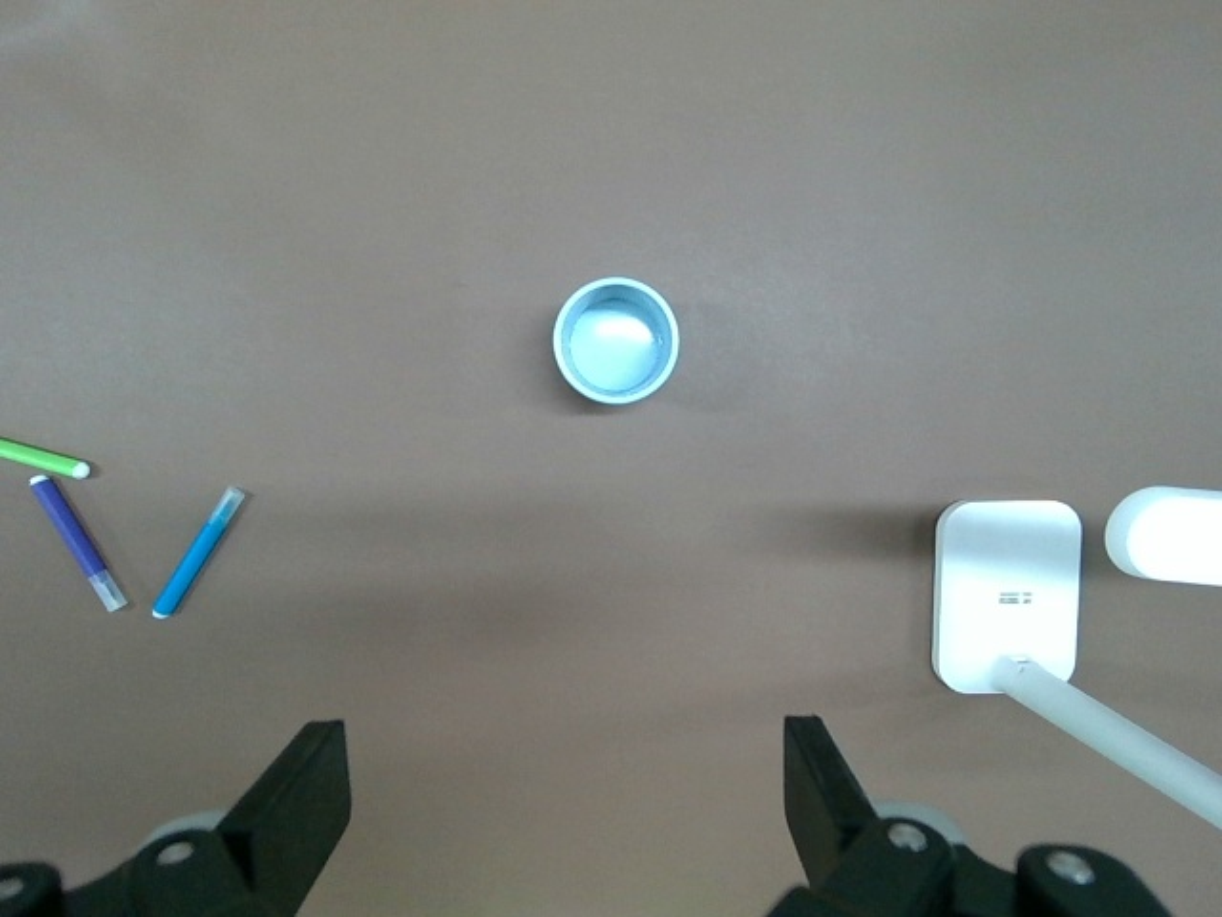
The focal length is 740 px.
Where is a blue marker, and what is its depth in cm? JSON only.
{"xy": [205, 543], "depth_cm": 63.7}
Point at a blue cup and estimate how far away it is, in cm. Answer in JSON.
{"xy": [617, 333], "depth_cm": 61.7}
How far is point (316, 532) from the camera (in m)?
0.648
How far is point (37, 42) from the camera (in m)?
0.613
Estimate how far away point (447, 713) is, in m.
0.662
